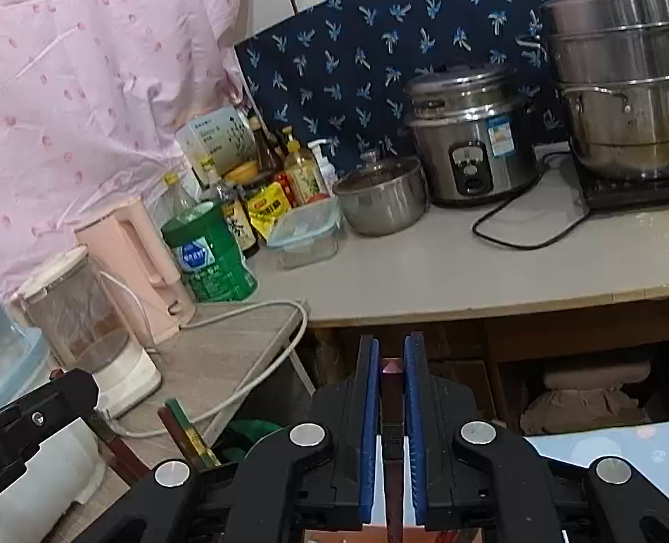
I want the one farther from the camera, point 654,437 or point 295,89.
point 295,89
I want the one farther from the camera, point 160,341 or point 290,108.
point 290,108
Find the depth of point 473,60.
89.6 cm
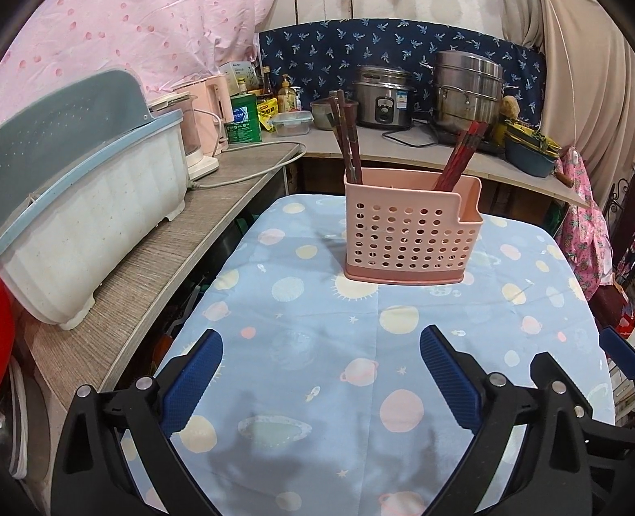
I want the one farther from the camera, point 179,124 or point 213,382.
point 179,124
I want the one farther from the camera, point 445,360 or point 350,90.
point 350,90
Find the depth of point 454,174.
26.7 cm
